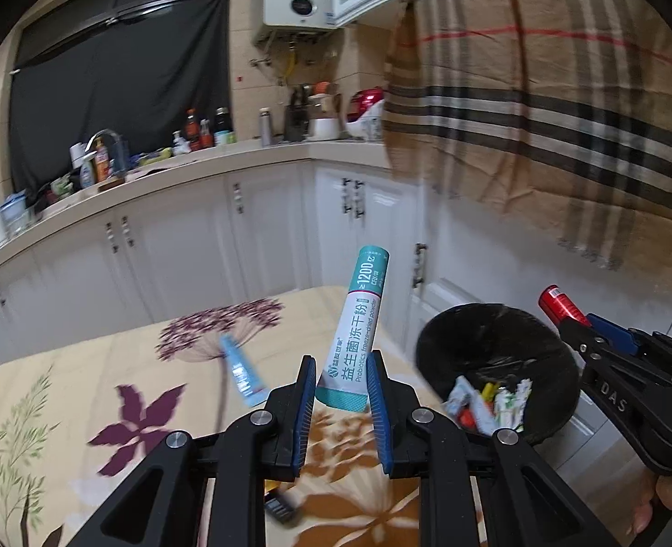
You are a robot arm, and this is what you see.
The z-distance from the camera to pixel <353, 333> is 12.8 cm.
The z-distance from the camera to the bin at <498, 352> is 45.6 cm.
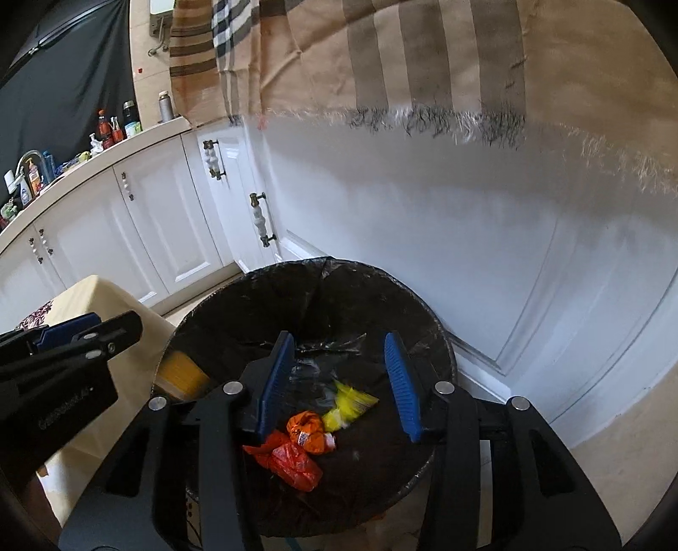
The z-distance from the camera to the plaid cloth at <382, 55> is 10.8 cm.
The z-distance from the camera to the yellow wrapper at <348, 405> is 25.3 cm.
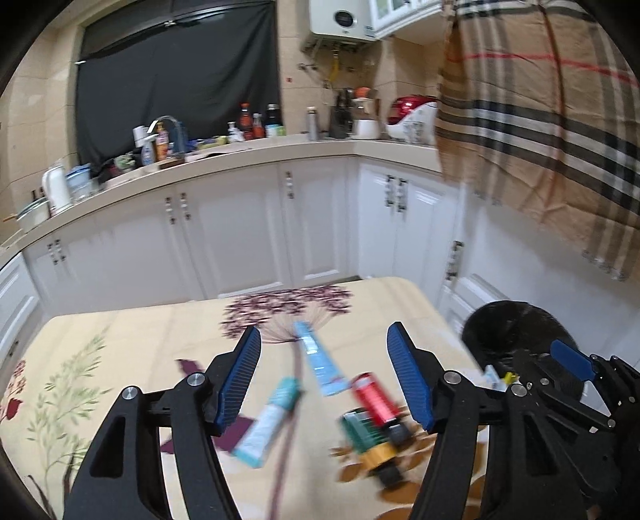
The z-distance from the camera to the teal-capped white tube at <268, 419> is 17.2 cm.
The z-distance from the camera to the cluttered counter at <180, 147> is 110.8 cm.
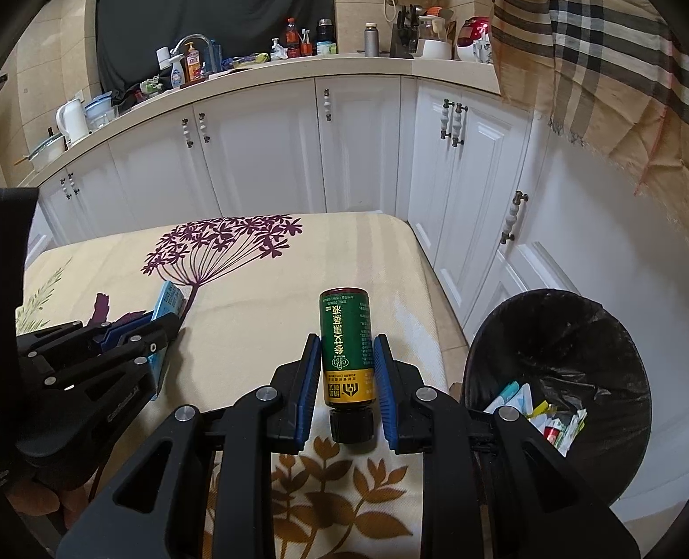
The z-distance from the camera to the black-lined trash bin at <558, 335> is 27.7 cm.
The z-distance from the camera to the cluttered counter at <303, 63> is 65.2 cm.
